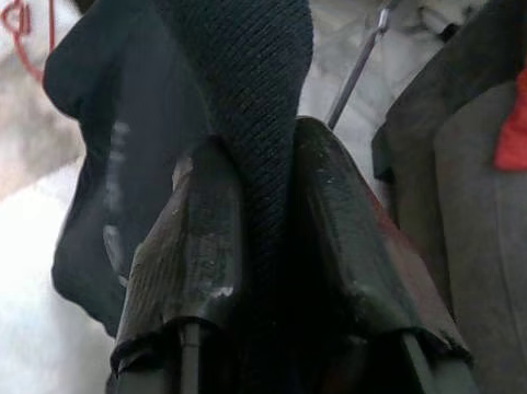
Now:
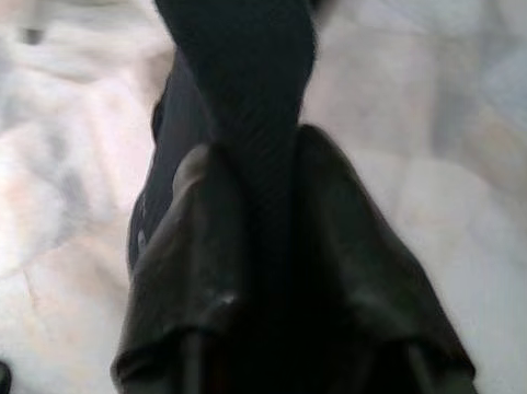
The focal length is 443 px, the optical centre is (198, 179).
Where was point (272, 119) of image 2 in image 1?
on the gripper
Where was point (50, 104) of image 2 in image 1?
out of view
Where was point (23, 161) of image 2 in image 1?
out of view
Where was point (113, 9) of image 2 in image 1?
out of view
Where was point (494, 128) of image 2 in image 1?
hidden
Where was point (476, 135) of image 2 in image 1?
hidden
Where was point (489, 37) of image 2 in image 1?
hidden
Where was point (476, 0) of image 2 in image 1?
hidden
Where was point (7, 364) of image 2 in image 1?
out of view
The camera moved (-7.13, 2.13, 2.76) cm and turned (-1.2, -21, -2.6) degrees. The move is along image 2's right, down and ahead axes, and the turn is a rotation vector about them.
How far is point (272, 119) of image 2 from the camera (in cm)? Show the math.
Same point in image 1: it moves with the camera, so can't triangulate
Depth by eye ≈ 7.0 cm
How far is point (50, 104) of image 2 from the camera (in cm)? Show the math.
Same point in image 1: out of view, so can't triangulate
Depth by eye ≈ 88.3 cm
